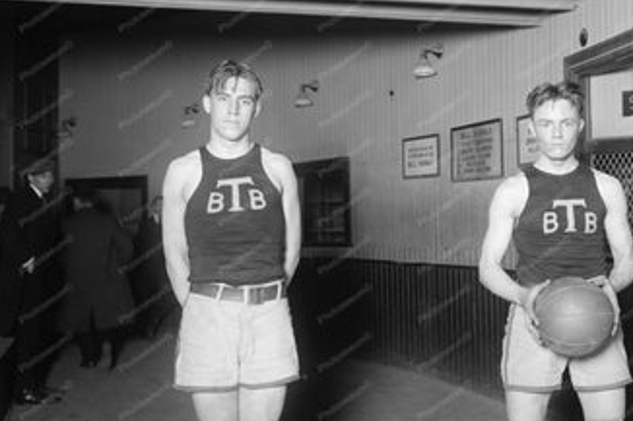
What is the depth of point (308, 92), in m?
8.680
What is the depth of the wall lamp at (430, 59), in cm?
674.4
